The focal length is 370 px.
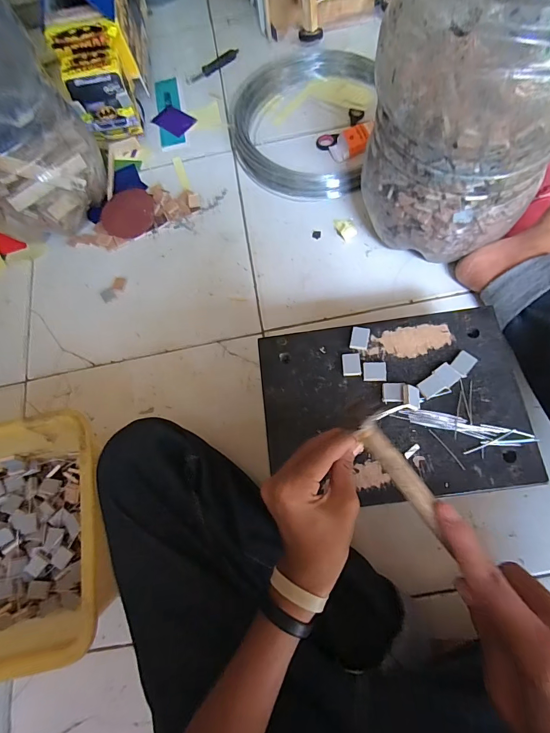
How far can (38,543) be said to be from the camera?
48.7 cm

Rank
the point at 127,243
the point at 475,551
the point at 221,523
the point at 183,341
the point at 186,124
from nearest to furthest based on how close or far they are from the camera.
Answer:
the point at 475,551, the point at 221,523, the point at 183,341, the point at 127,243, the point at 186,124

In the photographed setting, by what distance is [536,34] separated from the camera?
1.035ft

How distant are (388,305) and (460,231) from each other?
14.0 centimetres

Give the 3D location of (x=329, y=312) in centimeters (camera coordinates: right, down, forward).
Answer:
(8.7, -8.4, 59.9)

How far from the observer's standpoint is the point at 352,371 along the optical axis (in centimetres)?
41.8

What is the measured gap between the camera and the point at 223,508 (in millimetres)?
415

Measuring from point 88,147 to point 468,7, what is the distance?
1.881 ft

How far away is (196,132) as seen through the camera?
2.510 feet

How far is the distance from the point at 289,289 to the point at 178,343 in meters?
0.199

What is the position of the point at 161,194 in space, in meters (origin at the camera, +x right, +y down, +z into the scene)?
(-0.204, -0.309, 0.701)

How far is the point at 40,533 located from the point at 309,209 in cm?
64.7

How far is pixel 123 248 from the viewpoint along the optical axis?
68.6cm

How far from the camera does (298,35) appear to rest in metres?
0.813

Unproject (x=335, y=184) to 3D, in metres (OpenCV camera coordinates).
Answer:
(0.111, -0.329, 0.696)

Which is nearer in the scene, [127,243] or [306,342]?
[306,342]

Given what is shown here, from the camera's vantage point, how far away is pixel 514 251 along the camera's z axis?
1.734ft

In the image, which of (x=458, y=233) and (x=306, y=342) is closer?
(x=306, y=342)

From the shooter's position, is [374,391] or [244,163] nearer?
[374,391]

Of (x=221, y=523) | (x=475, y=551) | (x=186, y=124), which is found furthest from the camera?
(x=186, y=124)

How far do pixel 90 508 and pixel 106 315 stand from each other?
0.344 meters

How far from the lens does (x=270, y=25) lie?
0.816 metres

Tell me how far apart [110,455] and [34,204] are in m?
0.441
